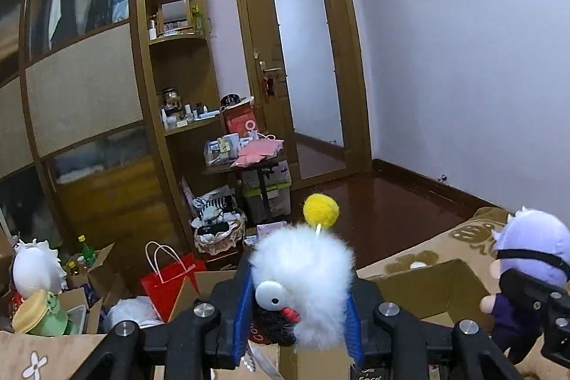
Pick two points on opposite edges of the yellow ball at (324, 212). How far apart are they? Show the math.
True size ≈ 1.6 cm
Edge pixels: (302, 206), (338, 217)
Size in the image = √((338 − 302)² + (217 − 206)²) = 38 px
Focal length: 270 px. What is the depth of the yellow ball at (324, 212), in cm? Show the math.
Depth = focal length × true size ÷ size in the image = 270 × 1.6 ÷ 38 = 11.4 cm
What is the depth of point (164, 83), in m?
1.229
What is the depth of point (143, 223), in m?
1.235
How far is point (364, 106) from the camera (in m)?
2.078
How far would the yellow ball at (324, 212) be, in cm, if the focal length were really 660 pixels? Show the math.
Depth = focal length × true size ÷ size in the image = 660 × 1.6 ÷ 38 = 27.8 cm
